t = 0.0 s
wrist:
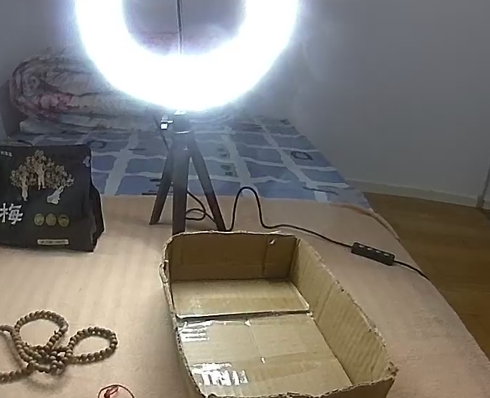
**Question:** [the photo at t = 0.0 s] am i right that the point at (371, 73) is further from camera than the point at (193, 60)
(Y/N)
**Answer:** Y

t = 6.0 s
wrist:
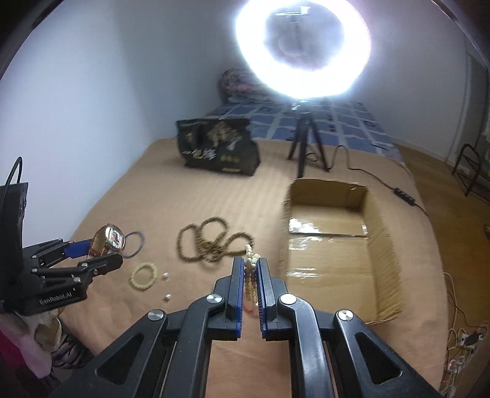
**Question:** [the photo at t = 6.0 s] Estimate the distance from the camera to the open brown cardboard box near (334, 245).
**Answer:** Approximately 30.6 cm.

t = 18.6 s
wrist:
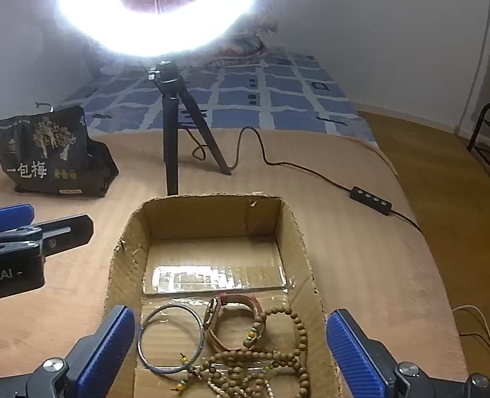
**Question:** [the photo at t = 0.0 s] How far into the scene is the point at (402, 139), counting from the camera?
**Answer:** Somewhere near 199.6 cm.

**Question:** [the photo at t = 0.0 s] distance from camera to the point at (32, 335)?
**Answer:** Its depth is about 39.8 cm.

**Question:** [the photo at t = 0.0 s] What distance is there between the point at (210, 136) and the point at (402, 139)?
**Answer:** Around 108.0 cm, point to point.

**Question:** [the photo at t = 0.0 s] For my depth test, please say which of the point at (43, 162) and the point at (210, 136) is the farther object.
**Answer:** The point at (210, 136) is the more distant one.

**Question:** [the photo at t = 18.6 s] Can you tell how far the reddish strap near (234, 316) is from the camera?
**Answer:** Close to 26.2 cm.

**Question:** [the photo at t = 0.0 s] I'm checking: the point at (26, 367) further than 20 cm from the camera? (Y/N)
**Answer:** Y

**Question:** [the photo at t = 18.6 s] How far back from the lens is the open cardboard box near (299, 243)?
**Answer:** Close to 26.8 cm.

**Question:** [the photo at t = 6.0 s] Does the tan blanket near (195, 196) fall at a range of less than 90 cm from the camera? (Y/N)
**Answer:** Y

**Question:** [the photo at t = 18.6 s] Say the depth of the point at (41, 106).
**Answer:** Its depth is about 75.4 cm.

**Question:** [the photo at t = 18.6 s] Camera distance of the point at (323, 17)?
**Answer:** 127.3 cm from the camera.

